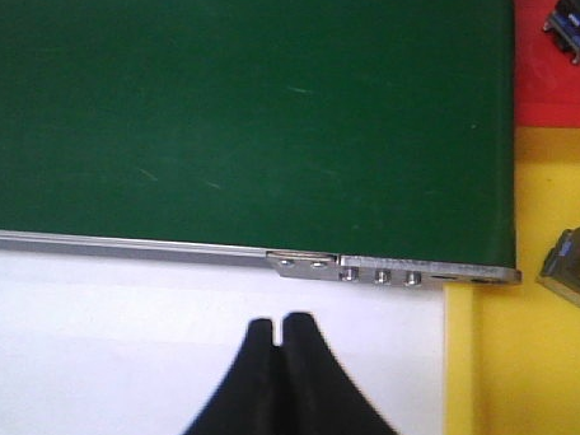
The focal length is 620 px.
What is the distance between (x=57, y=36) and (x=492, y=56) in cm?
21.8

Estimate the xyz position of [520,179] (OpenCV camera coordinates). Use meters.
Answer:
(0.129, -0.021, 0.353)

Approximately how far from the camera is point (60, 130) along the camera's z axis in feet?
1.012

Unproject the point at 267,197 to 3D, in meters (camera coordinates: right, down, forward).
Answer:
(-0.010, -0.009, 0.293)

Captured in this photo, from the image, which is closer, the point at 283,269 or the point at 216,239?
the point at 216,239

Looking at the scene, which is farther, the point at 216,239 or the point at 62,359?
the point at 62,359

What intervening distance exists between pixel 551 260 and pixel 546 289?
0.075ft

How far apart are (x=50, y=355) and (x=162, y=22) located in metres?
0.195

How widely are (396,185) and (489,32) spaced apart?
0.289 feet

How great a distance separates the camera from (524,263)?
34.4 cm

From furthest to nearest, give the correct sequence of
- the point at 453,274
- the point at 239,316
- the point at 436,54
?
the point at 239,316
the point at 436,54
the point at 453,274

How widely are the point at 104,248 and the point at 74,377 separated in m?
0.091

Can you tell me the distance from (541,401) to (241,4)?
252mm

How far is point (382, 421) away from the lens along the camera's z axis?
81mm

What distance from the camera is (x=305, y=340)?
102 mm

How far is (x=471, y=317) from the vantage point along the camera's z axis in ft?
1.019

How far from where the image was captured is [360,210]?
28.9 centimetres

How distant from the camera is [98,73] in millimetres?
313

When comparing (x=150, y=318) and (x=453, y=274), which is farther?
(x=150, y=318)

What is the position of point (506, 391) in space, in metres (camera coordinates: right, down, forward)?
(0.111, 0.089, 0.330)

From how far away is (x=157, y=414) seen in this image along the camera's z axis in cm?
34.4

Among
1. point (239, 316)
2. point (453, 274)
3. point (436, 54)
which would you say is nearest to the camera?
point (453, 274)

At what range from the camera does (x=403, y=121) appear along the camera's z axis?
296 millimetres
